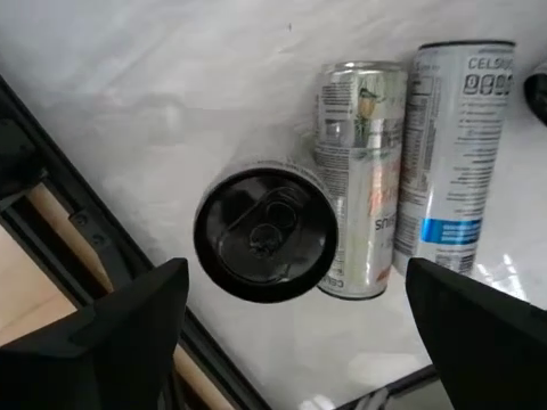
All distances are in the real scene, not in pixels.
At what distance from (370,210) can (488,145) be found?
0.08m

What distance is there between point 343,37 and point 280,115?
0.07 metres

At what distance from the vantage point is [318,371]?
1.128 feet

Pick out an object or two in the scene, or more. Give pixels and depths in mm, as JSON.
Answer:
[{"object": "dark-topped can", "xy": [267, 234], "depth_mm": 136}]

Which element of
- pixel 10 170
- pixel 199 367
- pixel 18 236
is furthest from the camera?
pixel 199 367

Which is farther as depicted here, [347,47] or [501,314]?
[347,47]

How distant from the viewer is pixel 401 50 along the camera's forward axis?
0.848ft

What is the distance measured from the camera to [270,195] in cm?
13.1

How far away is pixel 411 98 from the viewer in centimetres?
23.4

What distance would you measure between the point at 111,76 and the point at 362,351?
1.020 feet

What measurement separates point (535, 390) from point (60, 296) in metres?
0.34

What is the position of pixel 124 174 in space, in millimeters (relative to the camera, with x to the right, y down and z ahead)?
(-118, -24, 288)

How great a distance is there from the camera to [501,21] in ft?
0.83

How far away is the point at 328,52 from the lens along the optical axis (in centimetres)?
25.9

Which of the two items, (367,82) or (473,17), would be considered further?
(473,17)

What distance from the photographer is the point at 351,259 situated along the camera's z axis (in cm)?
24.6

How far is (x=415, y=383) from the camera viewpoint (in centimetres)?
34.5

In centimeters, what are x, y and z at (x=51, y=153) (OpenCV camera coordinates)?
(-16.5, -3.9, 26.8)
